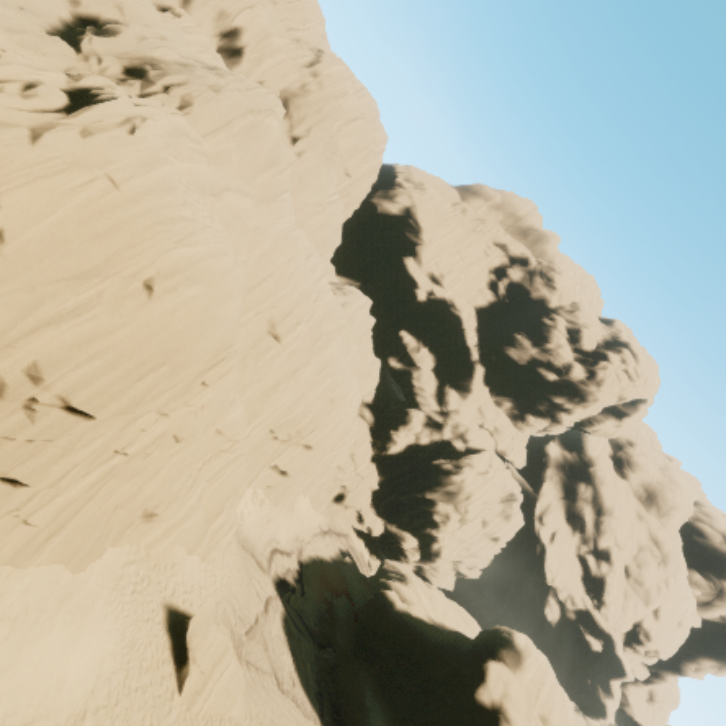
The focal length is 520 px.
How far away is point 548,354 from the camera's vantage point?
6059 centimetres

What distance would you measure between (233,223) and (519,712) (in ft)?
96.2

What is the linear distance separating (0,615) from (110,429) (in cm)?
591

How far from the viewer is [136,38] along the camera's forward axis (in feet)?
64.8

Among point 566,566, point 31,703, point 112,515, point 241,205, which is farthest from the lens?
point 566,566

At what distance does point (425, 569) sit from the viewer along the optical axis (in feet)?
207

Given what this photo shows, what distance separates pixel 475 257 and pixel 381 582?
130 ft

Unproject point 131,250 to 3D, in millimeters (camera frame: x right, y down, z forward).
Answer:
(-6230, -3026, 13188)

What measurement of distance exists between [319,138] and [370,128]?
16.7 metres

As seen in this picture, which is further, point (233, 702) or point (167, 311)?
point (233, 702)

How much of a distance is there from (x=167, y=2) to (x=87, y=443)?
32294 mm

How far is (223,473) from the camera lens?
2801 cm

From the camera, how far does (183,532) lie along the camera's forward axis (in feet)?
83.0

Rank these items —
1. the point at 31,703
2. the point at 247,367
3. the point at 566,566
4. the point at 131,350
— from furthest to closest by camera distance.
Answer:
the point at 566,566, the point at 247,367, the point at 31,703, the point at 131,350

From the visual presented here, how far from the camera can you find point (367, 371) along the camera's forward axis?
53.5 m

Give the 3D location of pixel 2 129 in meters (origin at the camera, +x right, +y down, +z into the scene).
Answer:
(-8.51, -5.50, 10.95)

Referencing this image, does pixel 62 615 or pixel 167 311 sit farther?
pixel 62 615

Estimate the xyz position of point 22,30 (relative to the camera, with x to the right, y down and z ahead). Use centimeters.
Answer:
(-1172, -1146, 1571)

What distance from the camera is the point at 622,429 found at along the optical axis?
68710 millimetres

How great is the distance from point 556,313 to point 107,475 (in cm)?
5771

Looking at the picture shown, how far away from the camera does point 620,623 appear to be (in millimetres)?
68954

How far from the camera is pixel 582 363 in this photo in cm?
6128

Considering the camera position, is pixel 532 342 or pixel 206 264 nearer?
pixel 206 264
